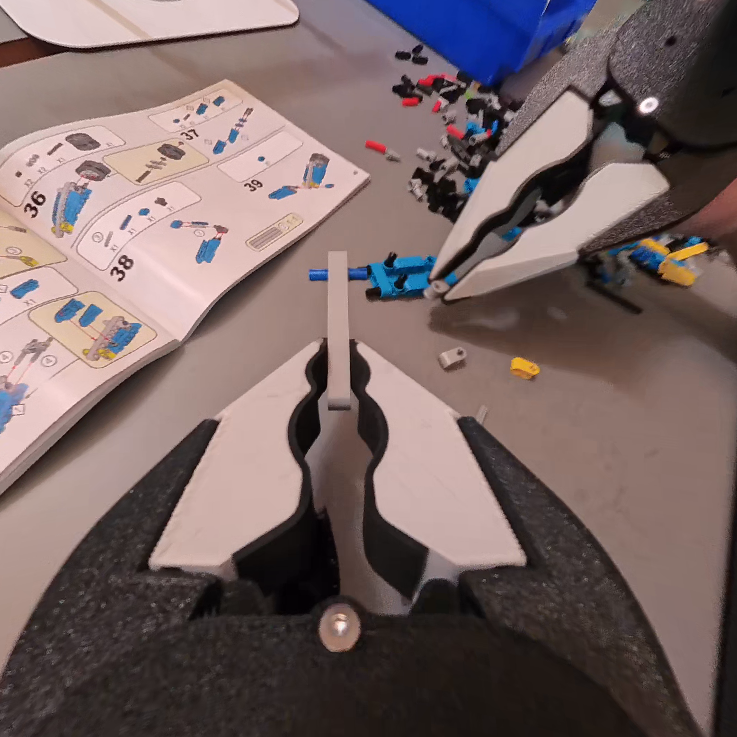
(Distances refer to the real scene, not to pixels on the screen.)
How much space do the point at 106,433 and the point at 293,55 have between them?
0.338m

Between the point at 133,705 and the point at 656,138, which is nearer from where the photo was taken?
the point at 133,705

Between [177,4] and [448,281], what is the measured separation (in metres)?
0.309

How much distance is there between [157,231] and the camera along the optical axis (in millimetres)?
184

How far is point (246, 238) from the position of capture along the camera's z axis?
207 mm

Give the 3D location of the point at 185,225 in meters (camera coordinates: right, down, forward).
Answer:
(-0.095, -0.074, 0.193)

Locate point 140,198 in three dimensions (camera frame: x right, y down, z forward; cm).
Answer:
(-11.8, -8.7, 19.1)

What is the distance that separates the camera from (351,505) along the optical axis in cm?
17.0

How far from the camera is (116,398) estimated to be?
0.156 m

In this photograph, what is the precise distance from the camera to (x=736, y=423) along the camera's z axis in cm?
28.5

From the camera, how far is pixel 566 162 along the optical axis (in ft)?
0.613

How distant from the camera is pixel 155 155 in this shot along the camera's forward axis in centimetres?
21.3

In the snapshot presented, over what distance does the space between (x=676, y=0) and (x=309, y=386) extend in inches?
8.60

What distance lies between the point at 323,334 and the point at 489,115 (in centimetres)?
30.2

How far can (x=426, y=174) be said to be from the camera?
0.958 feet

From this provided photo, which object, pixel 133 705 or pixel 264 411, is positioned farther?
pixel 264 411

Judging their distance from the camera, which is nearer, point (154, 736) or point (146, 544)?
point (154, 736)

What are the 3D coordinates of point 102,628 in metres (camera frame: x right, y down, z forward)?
(-0.038, 0.037, 0.051)

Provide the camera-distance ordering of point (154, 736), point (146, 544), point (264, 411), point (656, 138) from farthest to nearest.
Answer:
point (656, 138), point (264, 411), point (146, 544), point (154, 736)

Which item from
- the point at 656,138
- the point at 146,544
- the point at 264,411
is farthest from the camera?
the point at 656,138

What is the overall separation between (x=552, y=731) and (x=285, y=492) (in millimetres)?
51

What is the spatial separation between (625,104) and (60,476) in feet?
0.924

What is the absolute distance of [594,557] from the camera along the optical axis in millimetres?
66
